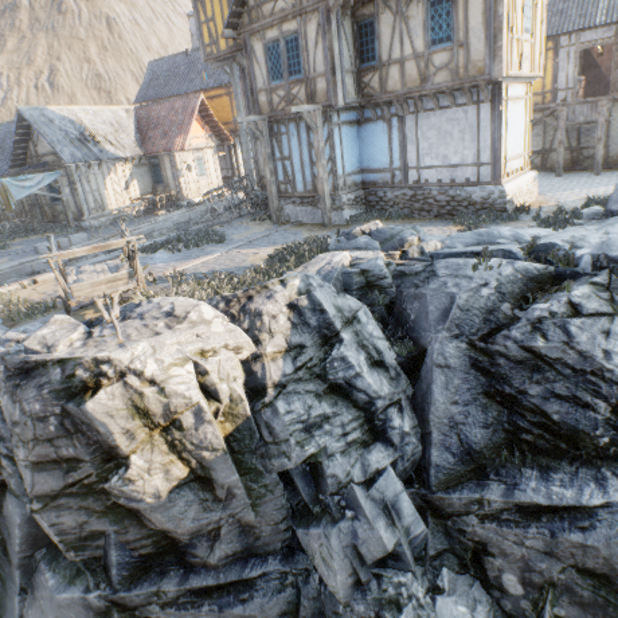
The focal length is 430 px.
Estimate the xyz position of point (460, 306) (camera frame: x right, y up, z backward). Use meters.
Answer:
(2.97, 0.07, -8.64)

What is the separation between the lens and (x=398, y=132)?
1445 centimetres

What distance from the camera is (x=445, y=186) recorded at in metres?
14.1

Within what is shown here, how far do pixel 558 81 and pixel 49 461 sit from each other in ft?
76.9

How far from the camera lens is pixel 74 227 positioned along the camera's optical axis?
72.3 ft

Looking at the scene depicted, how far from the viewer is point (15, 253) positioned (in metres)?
18.1

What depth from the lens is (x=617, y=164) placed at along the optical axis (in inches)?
755

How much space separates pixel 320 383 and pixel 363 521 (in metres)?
2.38

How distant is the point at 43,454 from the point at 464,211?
42.2 feet

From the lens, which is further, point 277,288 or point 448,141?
point 448,141

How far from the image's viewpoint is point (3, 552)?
9326 millimetres

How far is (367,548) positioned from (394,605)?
1.10m

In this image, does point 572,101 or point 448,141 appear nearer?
point 448,141

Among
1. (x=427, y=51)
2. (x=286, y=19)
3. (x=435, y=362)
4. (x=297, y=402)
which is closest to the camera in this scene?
(x=297, y=402)

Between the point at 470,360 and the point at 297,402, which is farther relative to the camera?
the point at 470,360

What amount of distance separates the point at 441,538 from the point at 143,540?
5.54 meters

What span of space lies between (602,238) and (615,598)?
22.2 feet

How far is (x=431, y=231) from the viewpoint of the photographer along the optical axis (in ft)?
42.2

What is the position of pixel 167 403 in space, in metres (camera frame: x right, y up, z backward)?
(-2.35, -1.54, -7.13)

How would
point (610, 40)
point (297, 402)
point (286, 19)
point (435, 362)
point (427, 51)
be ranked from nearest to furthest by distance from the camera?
point (297, 402) → point (435, 362) → point (427, 51) → point (286, 19) → point (610, 40)

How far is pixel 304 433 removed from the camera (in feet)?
25.2

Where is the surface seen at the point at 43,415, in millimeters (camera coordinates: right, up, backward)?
(-4554, -1809, -7336)

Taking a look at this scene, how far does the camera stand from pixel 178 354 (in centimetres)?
732
